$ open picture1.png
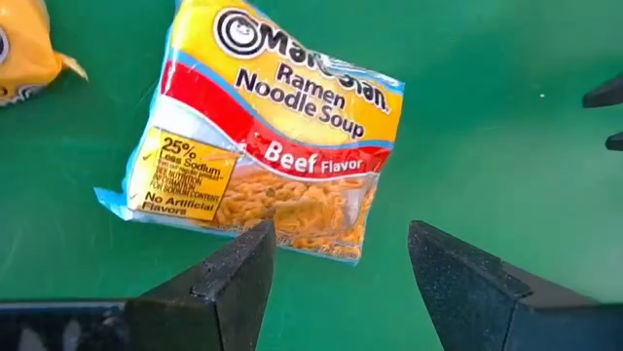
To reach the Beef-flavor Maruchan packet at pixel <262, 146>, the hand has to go left.
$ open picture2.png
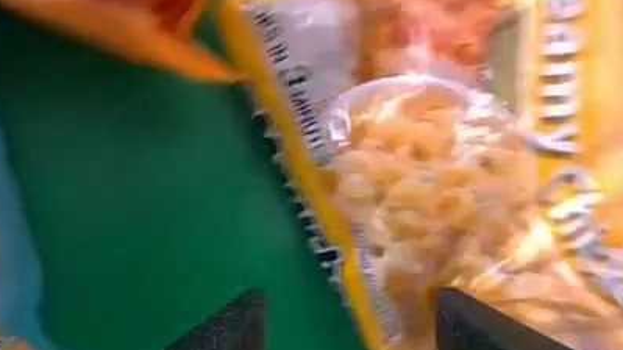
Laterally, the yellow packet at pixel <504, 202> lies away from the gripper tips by thirty-one millimetres right.
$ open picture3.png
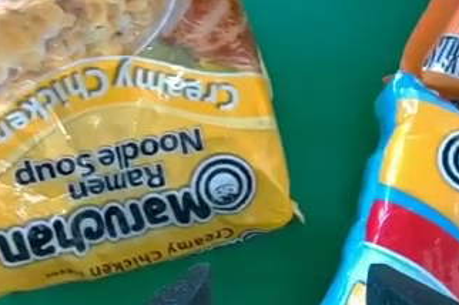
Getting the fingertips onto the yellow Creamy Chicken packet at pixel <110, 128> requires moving fifty-nine millimetres left, twenty-four millimetres up and sixty-five millimetres forward.
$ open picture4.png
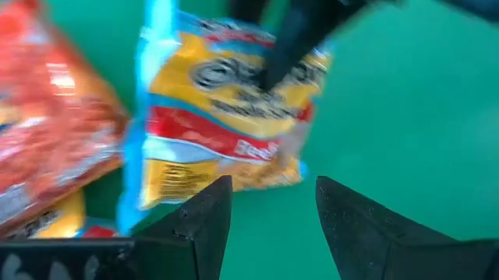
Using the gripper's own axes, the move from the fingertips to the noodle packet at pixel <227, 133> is twenty-three millimetres left, thirteen millimetres up and thirty-four millimetres forward.
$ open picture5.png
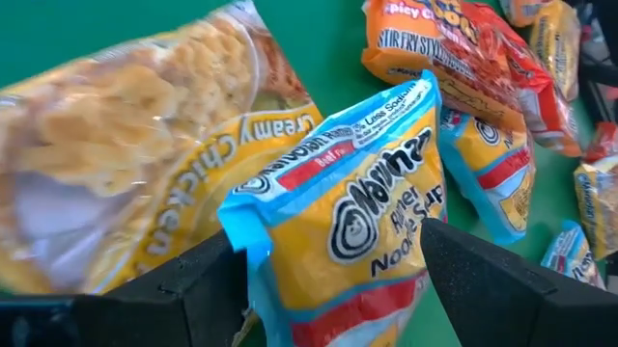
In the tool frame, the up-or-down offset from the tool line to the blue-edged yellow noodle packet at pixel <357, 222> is nine millimetres up.
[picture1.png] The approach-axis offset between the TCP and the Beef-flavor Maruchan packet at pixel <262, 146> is forty-four millimetres.
